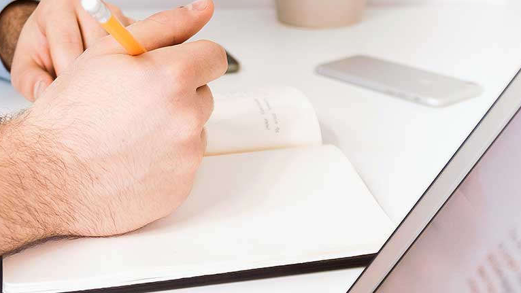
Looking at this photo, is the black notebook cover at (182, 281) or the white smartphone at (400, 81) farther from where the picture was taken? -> the white smartphone
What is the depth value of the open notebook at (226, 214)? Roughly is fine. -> 53 cm
